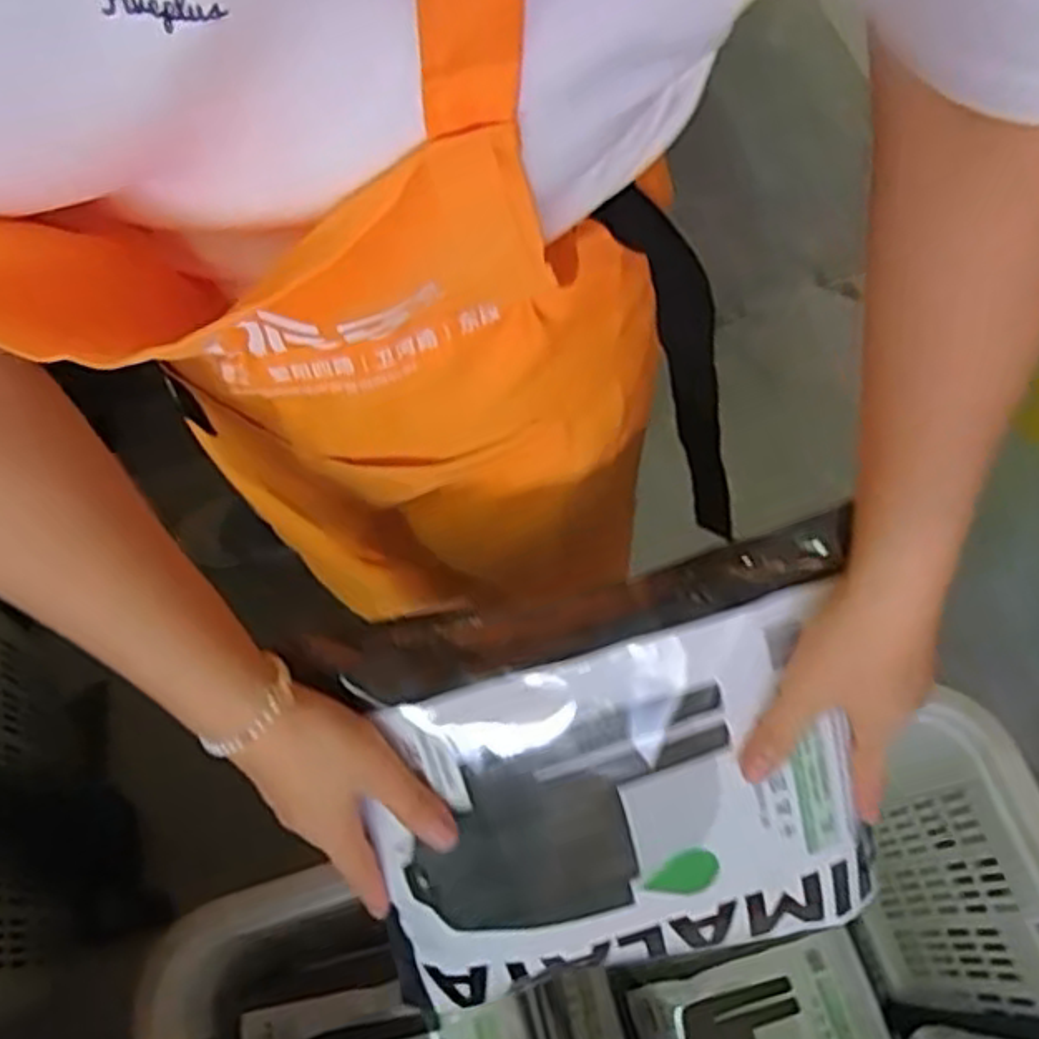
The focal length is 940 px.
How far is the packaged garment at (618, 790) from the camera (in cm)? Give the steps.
Opposite edges: (293, 669), (851, 528)
Real span ≈ 29.5 cm
Apparent span = √((851 - 293)² + (669 - 528)²) = 576 px
Depth = focal length · real span / apparent span = 940 · 29.5 / 576 = 48.1 cm
